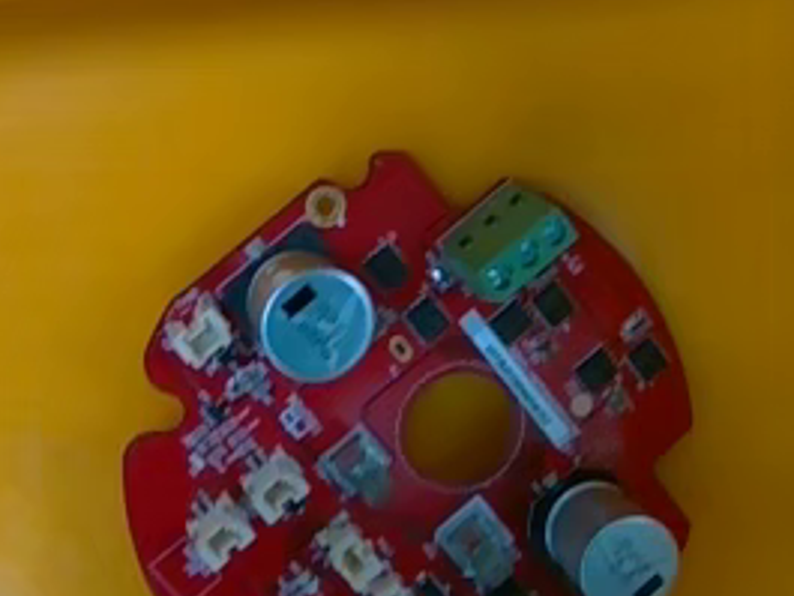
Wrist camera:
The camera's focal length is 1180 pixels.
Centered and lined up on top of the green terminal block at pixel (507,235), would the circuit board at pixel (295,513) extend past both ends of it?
yes
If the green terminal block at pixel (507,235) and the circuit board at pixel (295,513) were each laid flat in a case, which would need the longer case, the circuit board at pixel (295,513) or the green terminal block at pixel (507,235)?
the circuit board
